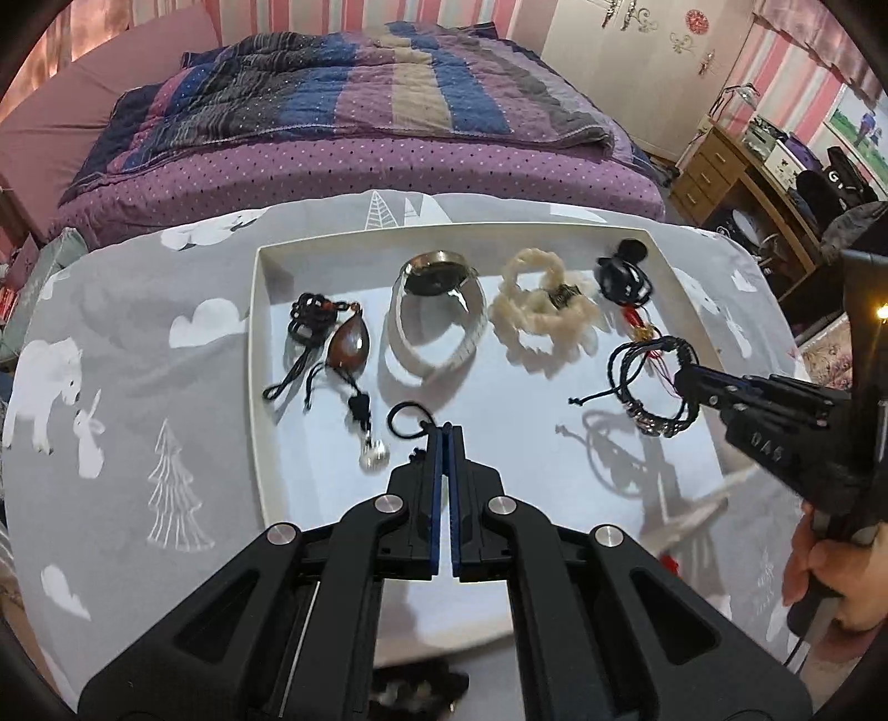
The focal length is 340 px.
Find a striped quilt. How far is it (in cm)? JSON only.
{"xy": [405, 79], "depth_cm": 89.5}
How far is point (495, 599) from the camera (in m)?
0.151
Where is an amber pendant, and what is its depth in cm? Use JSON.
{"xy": [349, 344], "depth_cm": 19.3}
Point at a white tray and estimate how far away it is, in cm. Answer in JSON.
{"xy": [581, 464], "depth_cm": 19.4}
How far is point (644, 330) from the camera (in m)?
0.240
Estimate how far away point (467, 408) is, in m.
0.199
